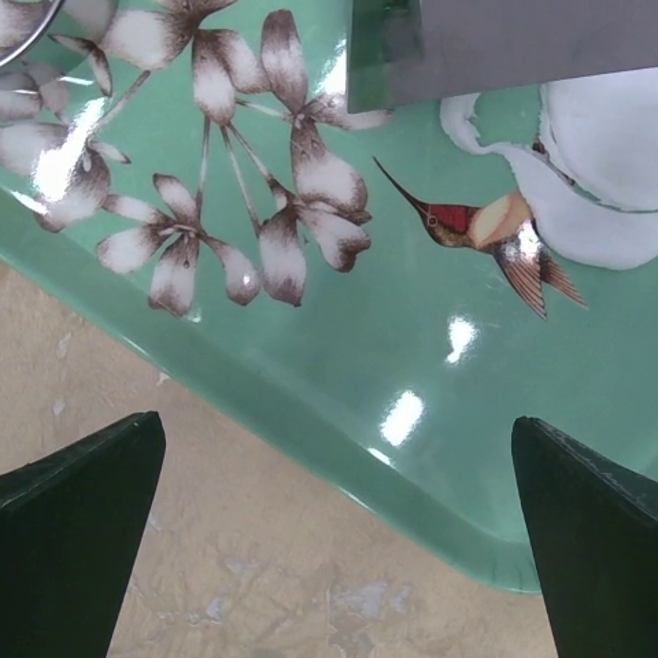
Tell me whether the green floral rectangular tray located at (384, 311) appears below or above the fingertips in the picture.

above

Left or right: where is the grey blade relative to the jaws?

right

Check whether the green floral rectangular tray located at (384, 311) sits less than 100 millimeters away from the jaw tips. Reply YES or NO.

YES

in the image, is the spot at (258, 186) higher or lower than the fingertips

higher

